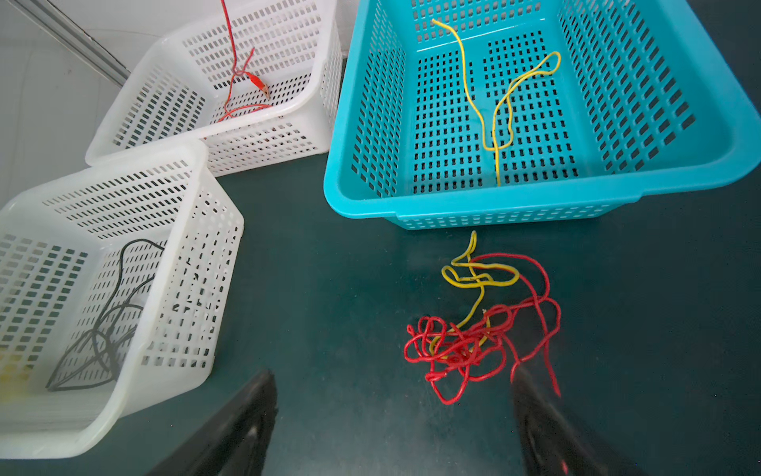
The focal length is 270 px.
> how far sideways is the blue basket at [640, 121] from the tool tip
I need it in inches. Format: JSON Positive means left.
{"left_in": -7.8}
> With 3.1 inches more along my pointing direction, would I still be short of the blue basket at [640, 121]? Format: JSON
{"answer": true}
